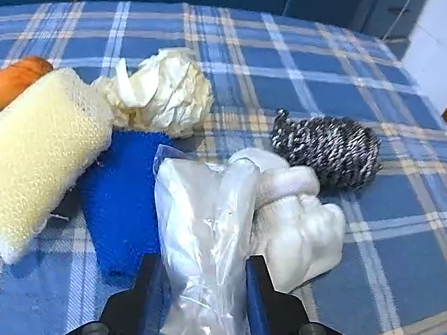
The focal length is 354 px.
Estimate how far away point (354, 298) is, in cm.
16.5
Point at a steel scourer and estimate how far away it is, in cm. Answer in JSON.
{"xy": [329, 149], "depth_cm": 18.7}
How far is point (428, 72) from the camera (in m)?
1.18
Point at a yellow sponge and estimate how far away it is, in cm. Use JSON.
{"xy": [27, 160], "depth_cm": 14.0}
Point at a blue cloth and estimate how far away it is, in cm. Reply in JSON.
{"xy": [118, 199], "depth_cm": 15.4}
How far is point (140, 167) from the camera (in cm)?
16.1
